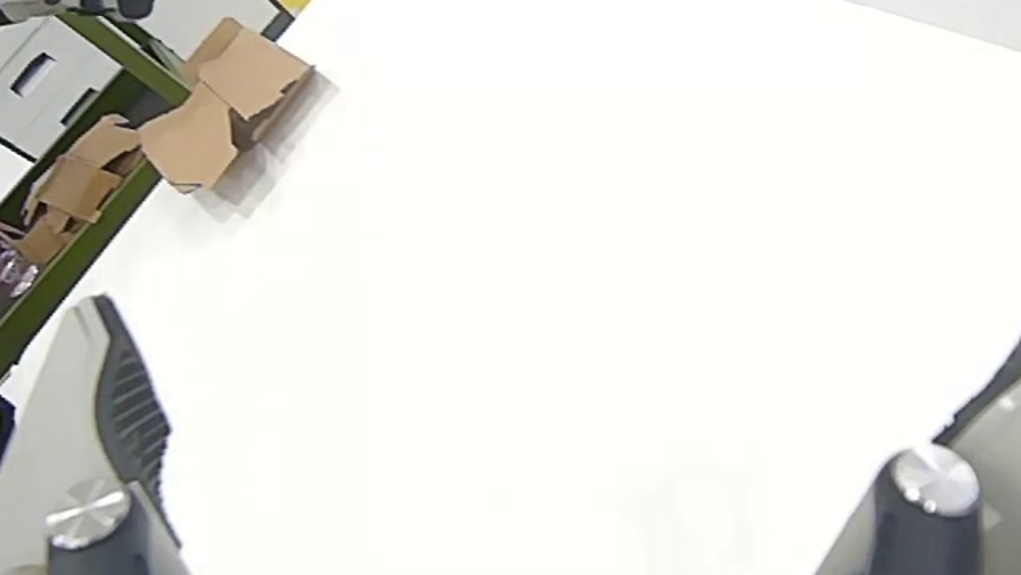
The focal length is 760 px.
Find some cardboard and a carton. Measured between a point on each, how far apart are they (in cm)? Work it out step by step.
Cardboard: pixel (240, 74), depth ≈ 64.3 cm
Carton: pixel (77, 186), depth ≈ 103.2 cm
Difference across the image ≈ 38.7 cm
Depth difference = 103.2 − 64.3 = 38.9 cm
Straight-line distance = √(difference across the image² + depth difference²) = √(38.7² + 38.9²) = 54.9 cm
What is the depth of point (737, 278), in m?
0.361
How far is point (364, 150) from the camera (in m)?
0.563
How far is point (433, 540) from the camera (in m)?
0.381
